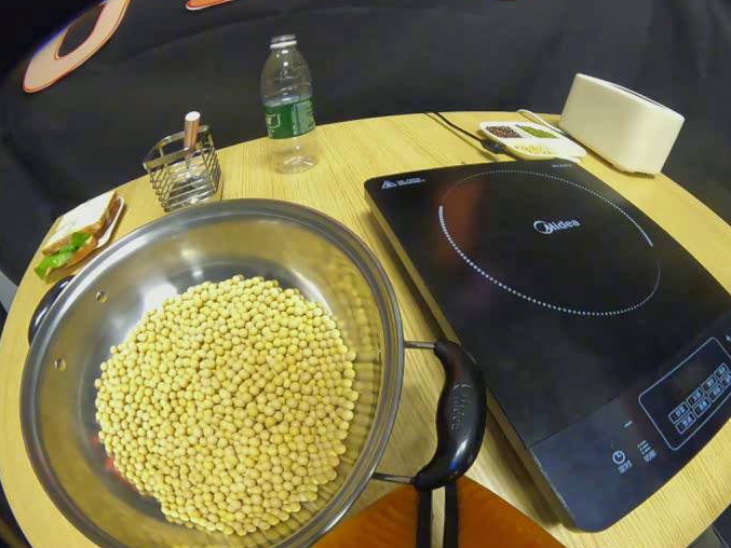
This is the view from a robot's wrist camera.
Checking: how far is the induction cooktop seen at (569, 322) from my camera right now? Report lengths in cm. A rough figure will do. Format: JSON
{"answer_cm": 18}
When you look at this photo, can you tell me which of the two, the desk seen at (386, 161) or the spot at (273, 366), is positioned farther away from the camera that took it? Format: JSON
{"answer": "desk seen at (386, 161)"}
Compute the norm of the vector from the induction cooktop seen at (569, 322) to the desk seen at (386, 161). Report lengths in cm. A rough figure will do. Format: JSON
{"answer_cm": 36}
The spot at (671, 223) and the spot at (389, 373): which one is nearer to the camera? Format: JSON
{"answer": "spot at (389, 373)"}
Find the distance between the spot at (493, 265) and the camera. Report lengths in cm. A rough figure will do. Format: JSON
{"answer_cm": 22}
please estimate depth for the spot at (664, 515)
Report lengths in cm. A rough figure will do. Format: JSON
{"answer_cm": 10}
